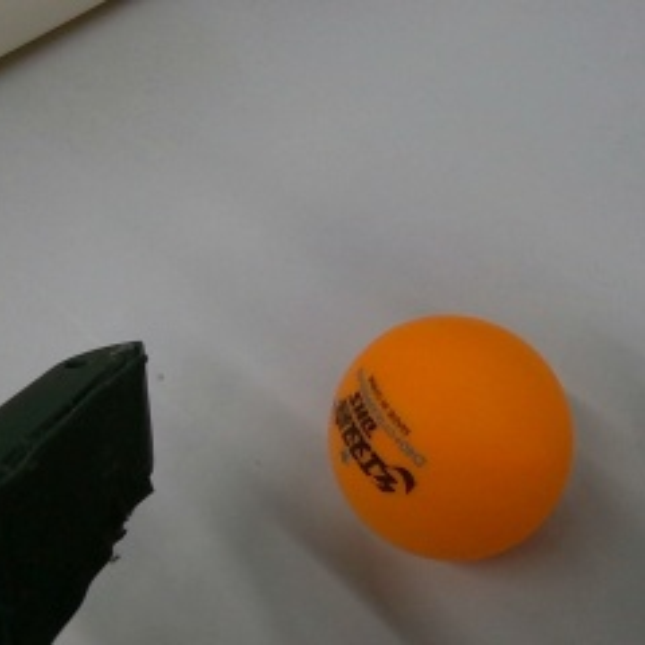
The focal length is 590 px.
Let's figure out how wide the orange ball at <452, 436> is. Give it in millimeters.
roughly 38 mm
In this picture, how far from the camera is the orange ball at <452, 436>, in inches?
roughly 3.2 in
